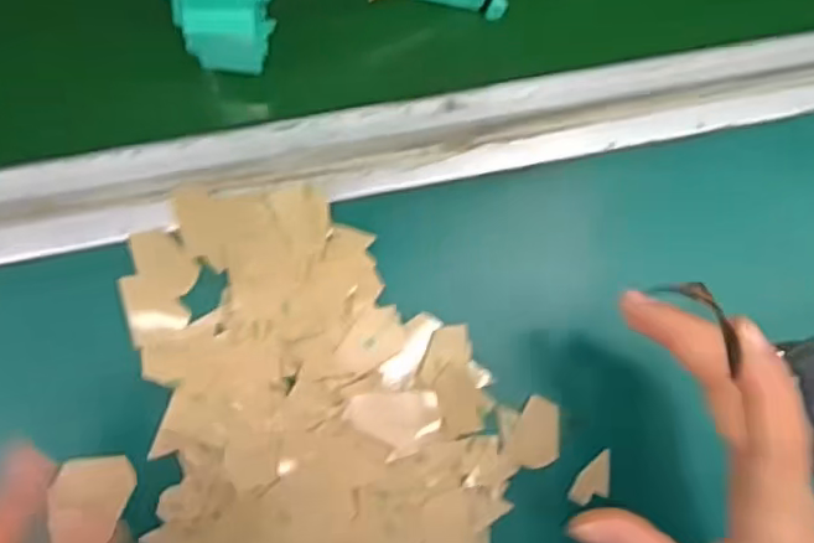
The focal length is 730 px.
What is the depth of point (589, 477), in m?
0.33
